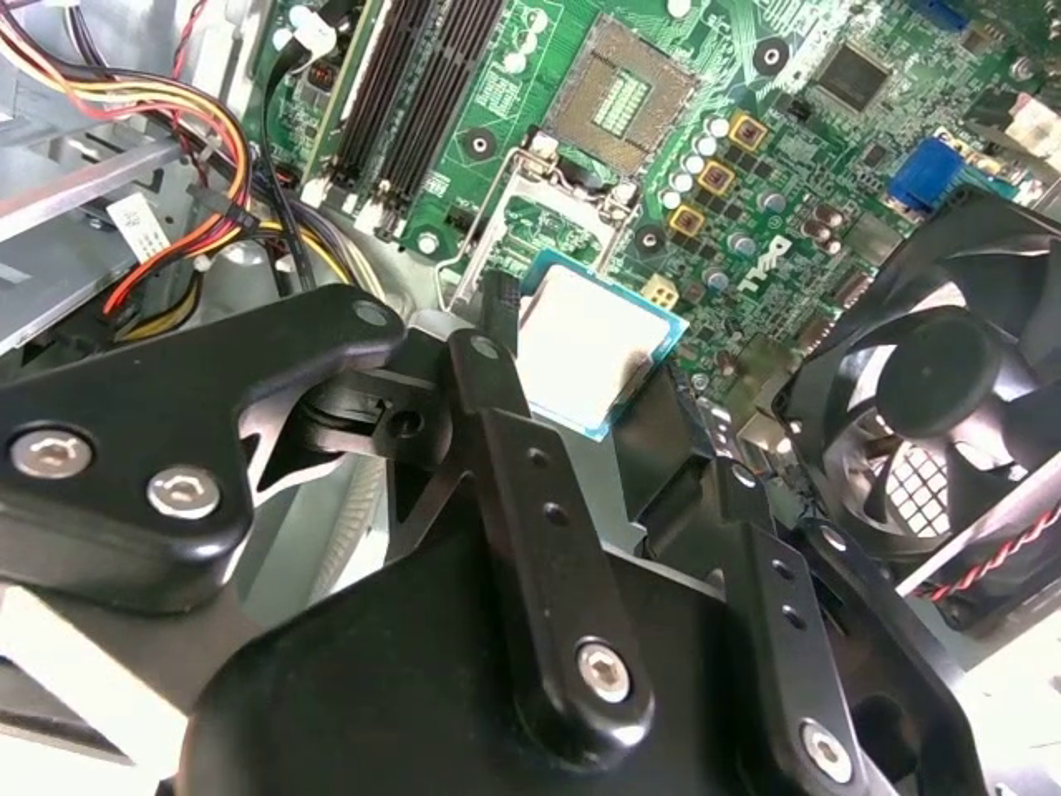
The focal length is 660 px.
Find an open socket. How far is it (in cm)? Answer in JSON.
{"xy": [625, 87], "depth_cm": 22.9}
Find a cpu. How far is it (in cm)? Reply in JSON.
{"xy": [589, 347], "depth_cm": 14.9}
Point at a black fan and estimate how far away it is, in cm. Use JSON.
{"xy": [945, 400], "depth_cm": 17.1}
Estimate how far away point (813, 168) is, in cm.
24.6
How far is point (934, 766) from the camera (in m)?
0.085
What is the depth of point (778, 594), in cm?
8.8
